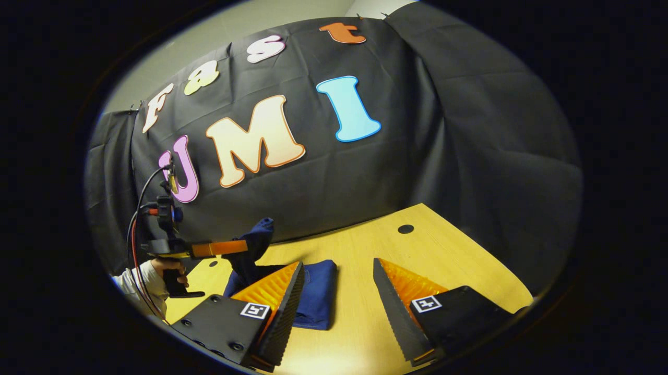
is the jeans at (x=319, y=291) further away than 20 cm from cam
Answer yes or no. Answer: yes
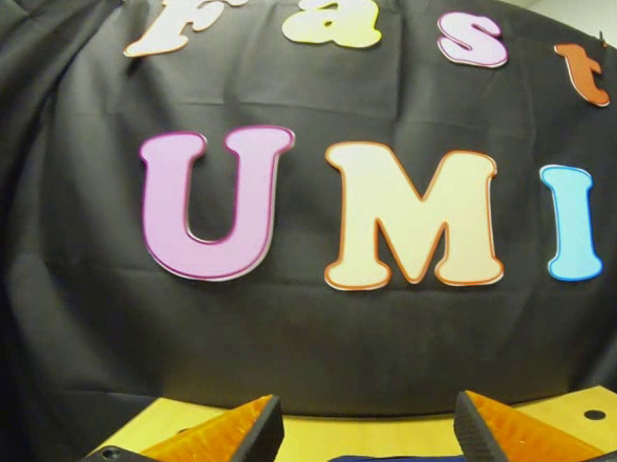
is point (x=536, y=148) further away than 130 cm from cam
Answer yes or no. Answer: no
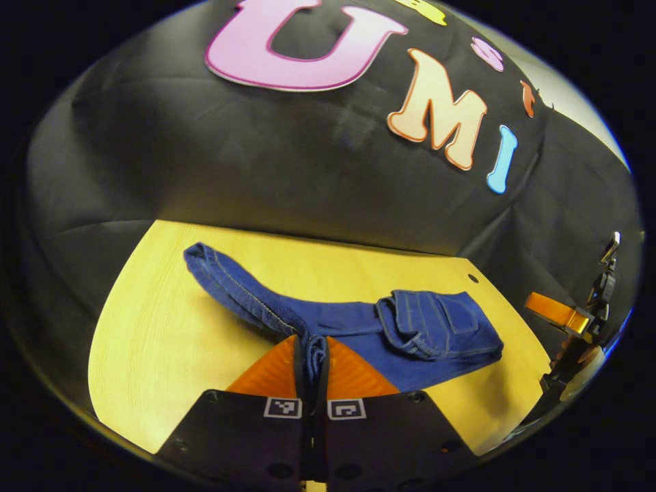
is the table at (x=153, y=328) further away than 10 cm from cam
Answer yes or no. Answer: yes
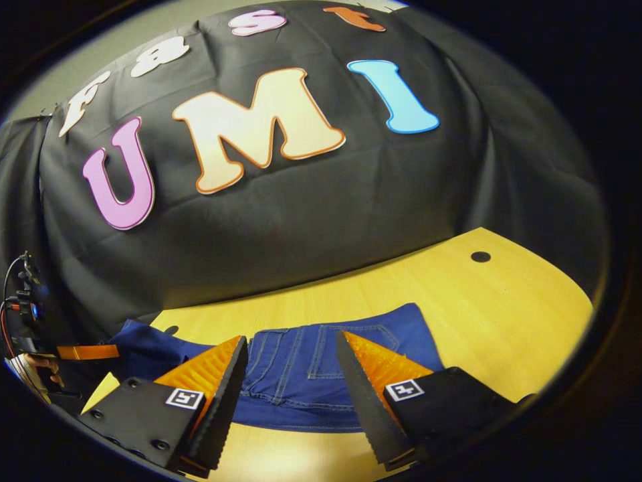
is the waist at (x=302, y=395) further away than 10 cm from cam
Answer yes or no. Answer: yes
